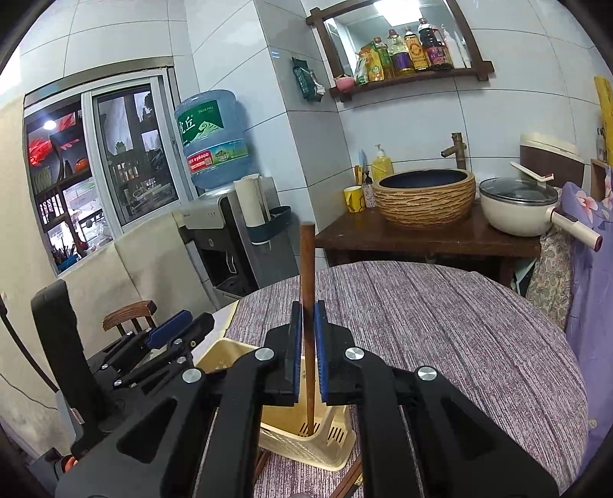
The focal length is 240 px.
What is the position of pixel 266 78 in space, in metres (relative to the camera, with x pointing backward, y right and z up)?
(-0.712, -0.151, 0.636)

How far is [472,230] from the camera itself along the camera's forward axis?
590 millimetres

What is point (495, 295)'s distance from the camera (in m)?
0.342

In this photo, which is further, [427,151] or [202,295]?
[202,295]

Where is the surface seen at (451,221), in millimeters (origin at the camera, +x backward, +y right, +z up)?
(-628, 449, 81)

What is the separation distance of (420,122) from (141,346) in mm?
1127

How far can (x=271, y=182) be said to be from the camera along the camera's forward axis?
93.2 centimetres

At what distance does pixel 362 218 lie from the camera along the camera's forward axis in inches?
36.52

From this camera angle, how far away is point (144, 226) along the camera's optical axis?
80.8cm

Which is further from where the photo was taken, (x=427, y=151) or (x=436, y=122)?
(x=427, y=151)

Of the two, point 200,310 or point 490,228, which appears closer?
point 490,228

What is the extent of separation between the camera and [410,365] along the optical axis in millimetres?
292

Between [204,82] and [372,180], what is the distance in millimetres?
970

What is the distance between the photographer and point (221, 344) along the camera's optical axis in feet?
0.733

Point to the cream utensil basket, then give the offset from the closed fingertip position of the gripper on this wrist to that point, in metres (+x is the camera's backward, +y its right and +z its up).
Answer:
(306,440), offset (0.016, -0.001, -0.086)

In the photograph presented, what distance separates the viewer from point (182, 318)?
20.2 centimetres

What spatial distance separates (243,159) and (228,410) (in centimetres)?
91.0

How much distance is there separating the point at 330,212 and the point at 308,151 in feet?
0.897

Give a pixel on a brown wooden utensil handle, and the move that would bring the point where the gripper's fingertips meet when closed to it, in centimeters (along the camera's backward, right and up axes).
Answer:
[306, 268], offset (1.6, -0.1, 2.6)
